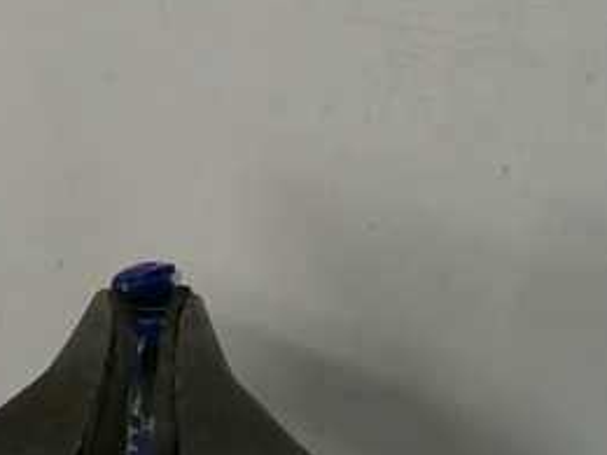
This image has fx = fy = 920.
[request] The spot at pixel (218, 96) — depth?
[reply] Looks like 45.1 cm.
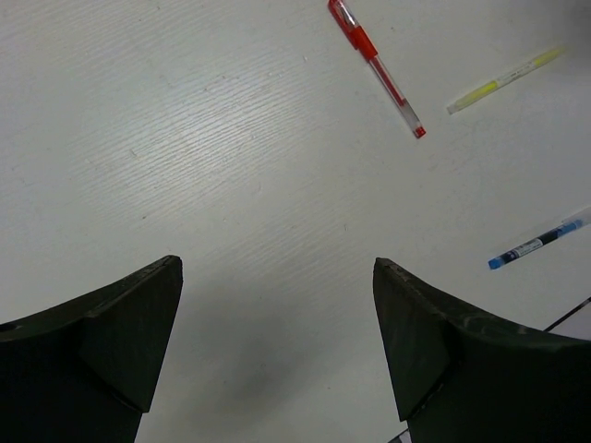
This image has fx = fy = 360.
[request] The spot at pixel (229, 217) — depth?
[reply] Looks like 30.7 cm.
